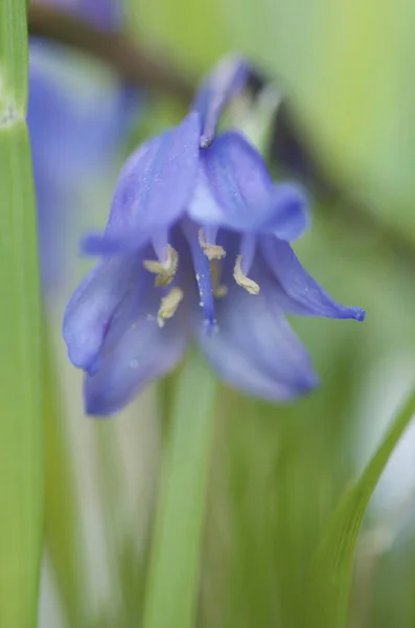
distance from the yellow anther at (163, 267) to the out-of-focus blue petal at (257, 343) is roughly 8 mm
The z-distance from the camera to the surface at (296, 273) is 78 mm.
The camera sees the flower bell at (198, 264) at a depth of 84 mm.
